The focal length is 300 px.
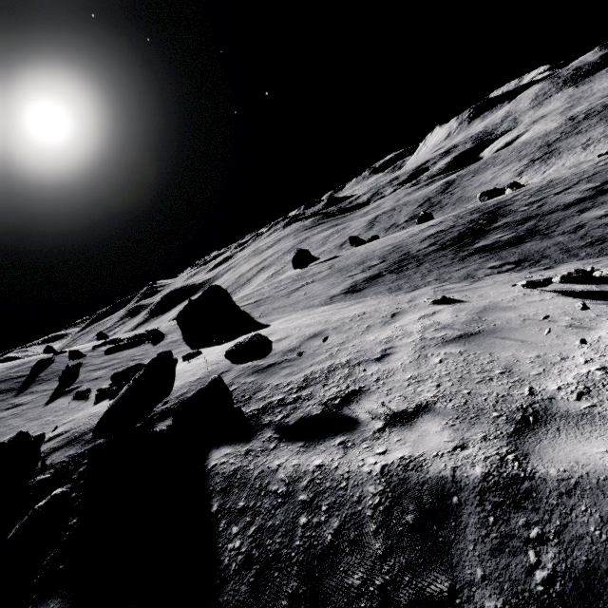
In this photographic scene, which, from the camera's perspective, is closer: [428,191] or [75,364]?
[75,364]

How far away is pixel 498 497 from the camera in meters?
2.20

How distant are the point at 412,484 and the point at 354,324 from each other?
19.0 feet

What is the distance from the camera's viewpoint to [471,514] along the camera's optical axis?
2.21 meters

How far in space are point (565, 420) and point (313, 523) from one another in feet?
7.67

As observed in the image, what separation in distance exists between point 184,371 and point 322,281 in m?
12.1

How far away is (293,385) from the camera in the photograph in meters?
5.58

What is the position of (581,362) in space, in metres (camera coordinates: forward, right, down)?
(3.54, 3.24, 0.68)

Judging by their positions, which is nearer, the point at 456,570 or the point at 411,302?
the point at 456,570

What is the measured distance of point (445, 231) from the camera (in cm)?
1975

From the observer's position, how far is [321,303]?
14375 mm

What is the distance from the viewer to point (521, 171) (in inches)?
2125

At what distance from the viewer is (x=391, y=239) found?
24.4 meters

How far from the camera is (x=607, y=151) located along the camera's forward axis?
26.4m

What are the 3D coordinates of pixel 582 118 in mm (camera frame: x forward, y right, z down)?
(64312, 58987, -39291)

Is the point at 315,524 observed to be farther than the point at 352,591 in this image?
Yes

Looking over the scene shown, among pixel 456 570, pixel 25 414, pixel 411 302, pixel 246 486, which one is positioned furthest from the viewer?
pixel 25 414

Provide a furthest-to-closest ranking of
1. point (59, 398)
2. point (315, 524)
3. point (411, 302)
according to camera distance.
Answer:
point (59, 398) > point (411, 302) > point (315, 524)

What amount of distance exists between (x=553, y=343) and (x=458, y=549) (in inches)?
137

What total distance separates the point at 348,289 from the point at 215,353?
7.83 m

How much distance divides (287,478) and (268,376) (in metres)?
3.46

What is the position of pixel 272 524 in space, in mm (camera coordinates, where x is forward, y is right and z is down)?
(2826, -296, 2053)

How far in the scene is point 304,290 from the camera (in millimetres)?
18734
